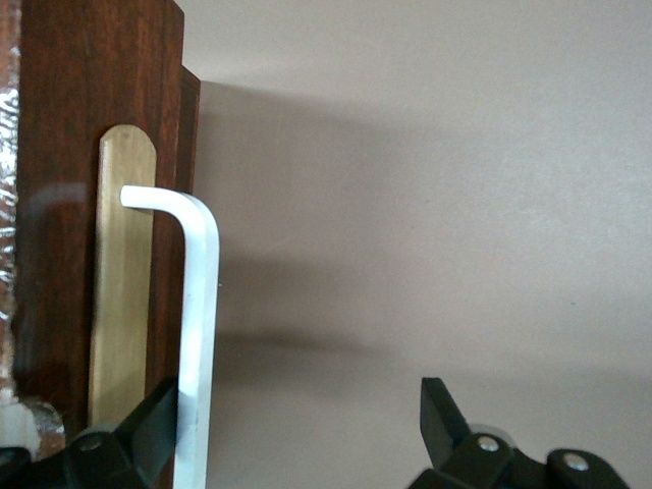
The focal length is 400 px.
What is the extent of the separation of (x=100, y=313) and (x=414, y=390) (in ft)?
0.67

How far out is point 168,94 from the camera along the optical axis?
0.17 meters

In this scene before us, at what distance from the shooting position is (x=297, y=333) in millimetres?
282

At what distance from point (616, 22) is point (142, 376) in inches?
12.86

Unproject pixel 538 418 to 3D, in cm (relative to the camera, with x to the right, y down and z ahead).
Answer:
(13.8, 11.2, 25.8)

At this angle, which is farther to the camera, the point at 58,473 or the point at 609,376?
the point at 609,376

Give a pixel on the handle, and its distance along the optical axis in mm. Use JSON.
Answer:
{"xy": [200, 337], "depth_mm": 135}

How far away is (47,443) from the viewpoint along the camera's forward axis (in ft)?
0.40

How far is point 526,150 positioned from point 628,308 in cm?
11.8

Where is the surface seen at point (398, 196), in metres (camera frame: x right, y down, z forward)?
(0.047, -0.036, 0.266)

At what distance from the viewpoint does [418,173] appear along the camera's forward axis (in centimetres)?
26.4

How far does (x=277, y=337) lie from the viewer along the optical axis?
0.934 ft

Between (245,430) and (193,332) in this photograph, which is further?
(245,430)

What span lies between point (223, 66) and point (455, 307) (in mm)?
234

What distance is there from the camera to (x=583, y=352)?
25.2 cm

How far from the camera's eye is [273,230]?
281 millimetres

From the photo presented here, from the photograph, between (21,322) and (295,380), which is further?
(295,380)

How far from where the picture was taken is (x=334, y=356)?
0.28 m
